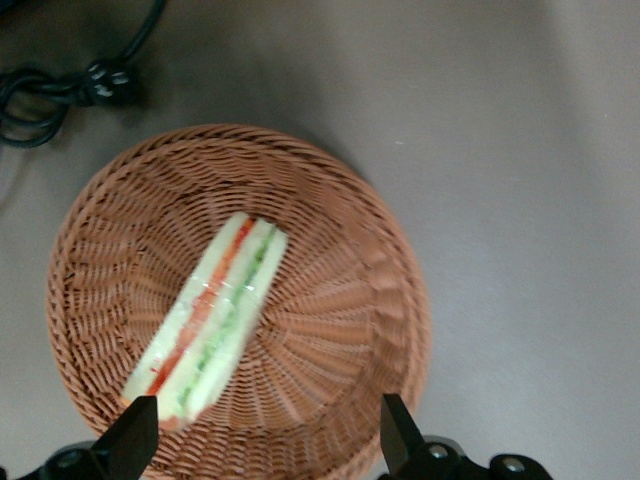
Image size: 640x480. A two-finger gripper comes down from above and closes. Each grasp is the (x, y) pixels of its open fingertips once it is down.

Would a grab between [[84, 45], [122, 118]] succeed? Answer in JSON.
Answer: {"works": true}

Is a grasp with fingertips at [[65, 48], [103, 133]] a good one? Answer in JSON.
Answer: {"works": false, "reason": "slips"}

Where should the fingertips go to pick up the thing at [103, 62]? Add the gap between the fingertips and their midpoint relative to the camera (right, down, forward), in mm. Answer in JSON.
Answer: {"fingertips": [[91, 51], [123, 108]], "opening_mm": 50, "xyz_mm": [-172, -132, 308]}

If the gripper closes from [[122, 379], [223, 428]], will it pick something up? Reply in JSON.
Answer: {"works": false, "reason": "off_balance"}

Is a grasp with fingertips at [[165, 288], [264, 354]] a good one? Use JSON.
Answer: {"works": true}

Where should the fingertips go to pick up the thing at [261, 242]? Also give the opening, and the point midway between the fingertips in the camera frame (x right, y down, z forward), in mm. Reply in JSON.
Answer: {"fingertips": [[169, 290], [264, 343]], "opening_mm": 81, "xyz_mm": [-78, 53, 288]}

